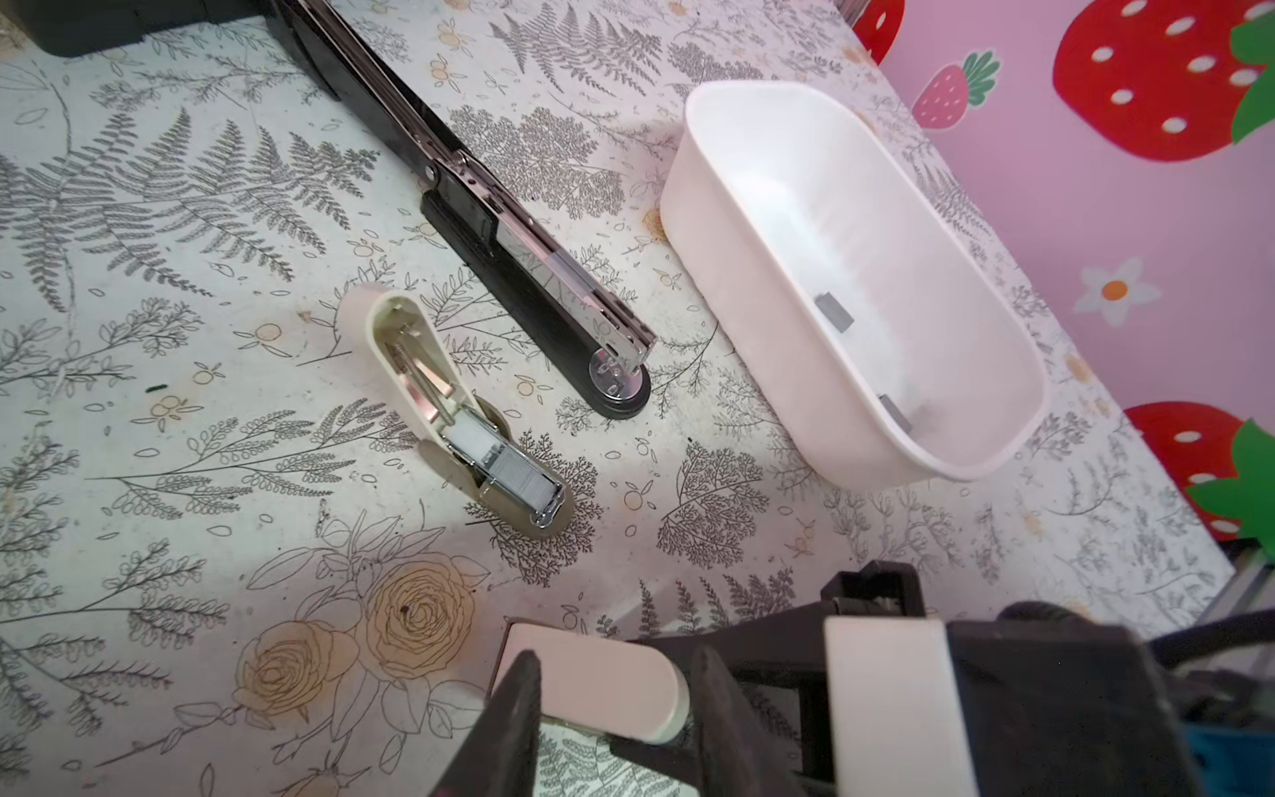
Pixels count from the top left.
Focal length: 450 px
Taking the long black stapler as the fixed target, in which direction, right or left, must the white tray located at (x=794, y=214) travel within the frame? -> left
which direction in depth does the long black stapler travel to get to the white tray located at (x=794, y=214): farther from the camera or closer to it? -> farther
